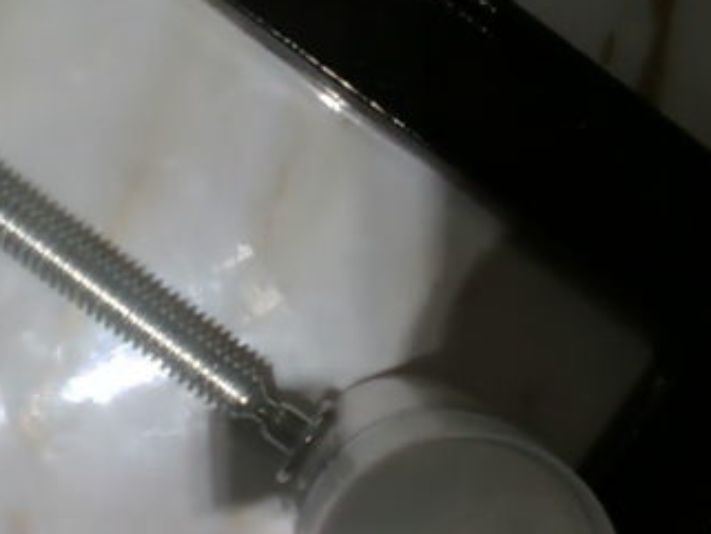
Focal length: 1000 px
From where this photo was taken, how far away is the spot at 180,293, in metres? approximately 0.277 metres
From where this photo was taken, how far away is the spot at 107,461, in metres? approximately 0.275 metres
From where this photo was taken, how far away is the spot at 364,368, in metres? approximately 0.281 metres
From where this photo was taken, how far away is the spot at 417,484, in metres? approximately 0.208 metres
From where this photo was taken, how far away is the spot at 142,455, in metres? approximately 0.276 metres
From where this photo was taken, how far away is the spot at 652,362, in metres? approximately 0.288 metres
